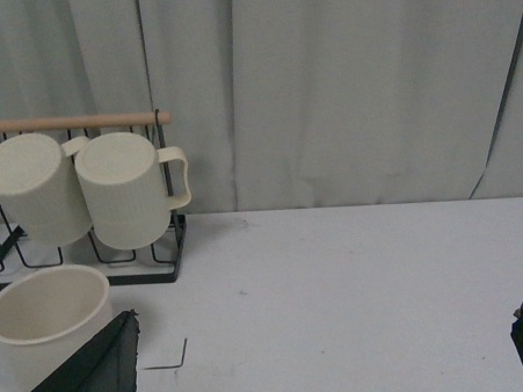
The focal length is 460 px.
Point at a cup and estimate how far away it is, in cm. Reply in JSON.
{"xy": [46, 313], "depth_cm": 41.6}
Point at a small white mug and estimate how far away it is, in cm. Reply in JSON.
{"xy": [129, 204], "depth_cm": 44.2}
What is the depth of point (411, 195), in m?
0.666
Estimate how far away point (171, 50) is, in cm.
51.1
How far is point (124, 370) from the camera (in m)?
0.091
